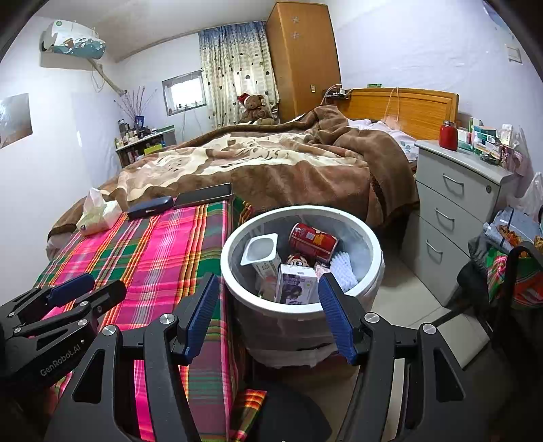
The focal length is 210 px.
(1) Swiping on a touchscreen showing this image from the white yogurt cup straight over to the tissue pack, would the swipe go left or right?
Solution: left
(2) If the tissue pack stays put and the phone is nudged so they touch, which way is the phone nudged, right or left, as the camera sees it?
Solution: left
